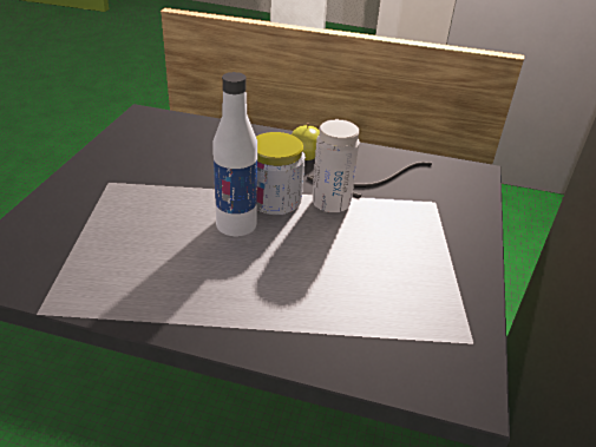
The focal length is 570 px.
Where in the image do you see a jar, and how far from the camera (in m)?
(279, 172), 0.827 m

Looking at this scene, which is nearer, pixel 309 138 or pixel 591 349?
pixel 591 349

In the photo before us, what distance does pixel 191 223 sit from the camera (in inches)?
33.52

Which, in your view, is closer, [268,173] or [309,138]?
[268,173]

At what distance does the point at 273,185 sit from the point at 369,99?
46.7 cm

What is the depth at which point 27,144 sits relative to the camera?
2236 millimetres

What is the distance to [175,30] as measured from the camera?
123.6 cm

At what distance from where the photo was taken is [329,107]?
49.17 inches

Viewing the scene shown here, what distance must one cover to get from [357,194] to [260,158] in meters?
0.186

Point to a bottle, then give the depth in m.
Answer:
(235, 162), 0.757 m

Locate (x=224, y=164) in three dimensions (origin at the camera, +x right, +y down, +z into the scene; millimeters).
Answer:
(-97, -79, 762)

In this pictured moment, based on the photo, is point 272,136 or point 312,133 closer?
point 272,136

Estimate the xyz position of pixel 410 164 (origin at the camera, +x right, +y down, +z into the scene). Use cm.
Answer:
(19.5, -10.3, 100.8)

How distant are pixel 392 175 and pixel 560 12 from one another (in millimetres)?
1190

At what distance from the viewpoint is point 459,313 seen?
73.3 cm

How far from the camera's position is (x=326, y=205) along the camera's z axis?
0.877 metres

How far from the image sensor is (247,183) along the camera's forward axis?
2.573 feet

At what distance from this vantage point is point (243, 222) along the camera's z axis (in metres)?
0.821

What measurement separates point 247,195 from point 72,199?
293mm
